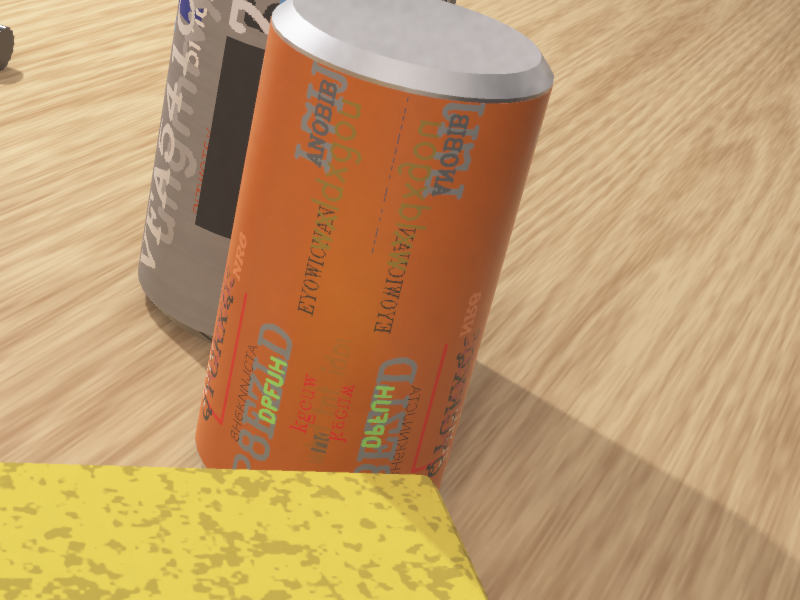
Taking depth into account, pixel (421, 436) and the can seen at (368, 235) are 6 cm apart.
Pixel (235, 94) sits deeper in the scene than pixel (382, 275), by 7 cm.
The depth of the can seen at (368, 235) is 31 cm.
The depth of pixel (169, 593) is 26 cm.
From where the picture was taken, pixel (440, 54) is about 31 cm away.
